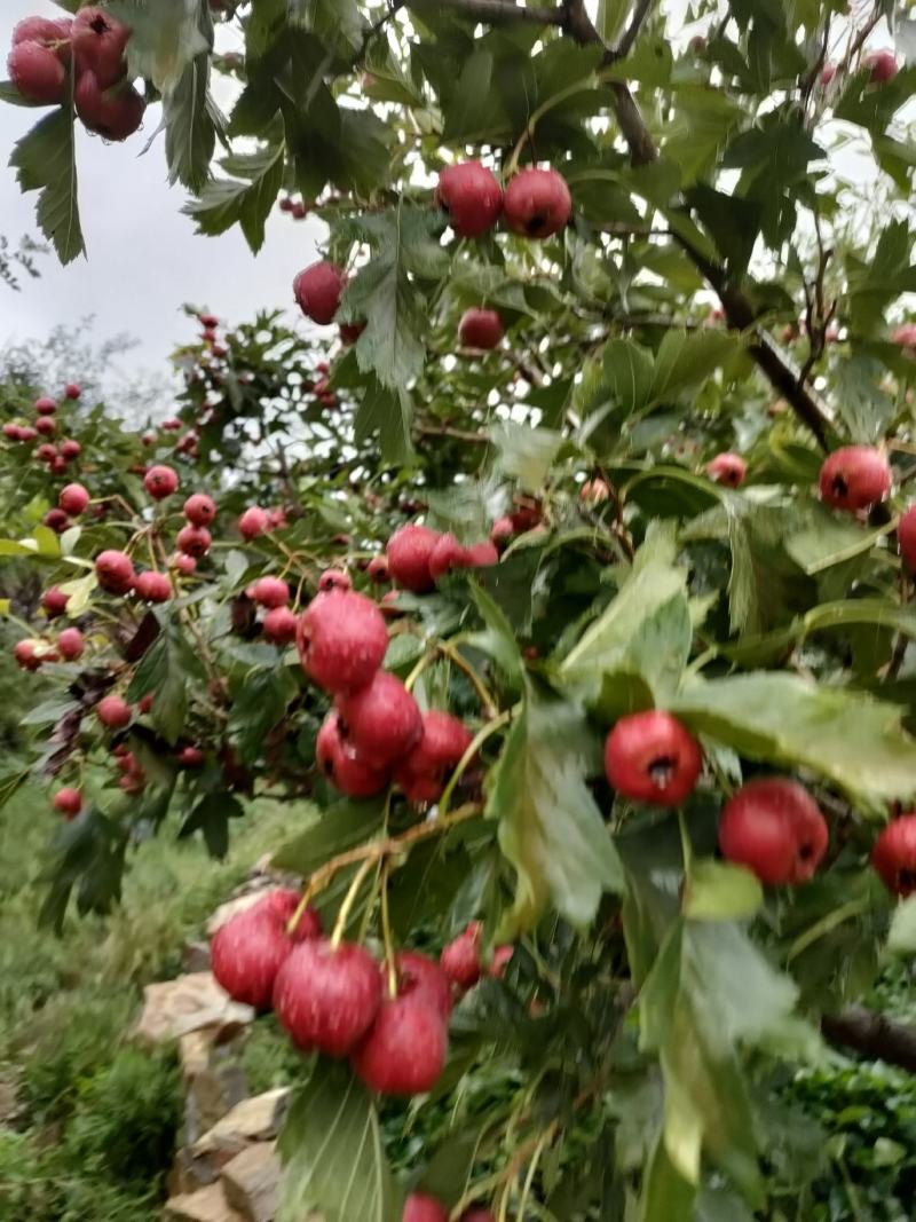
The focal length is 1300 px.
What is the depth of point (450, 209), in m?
0.404
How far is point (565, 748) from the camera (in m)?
0.276
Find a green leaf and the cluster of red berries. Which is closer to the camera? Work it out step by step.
Green leaf: at (550, 818), depth ≈ 26.8 cm
Cluster of red berries: at (87, 65), depth ≈ 37.0 cm
Depths: 26.8 < 37.0
Answer: green leaf
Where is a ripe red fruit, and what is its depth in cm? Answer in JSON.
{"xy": [328, 996], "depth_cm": 27.7}
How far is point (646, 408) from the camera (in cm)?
38.0
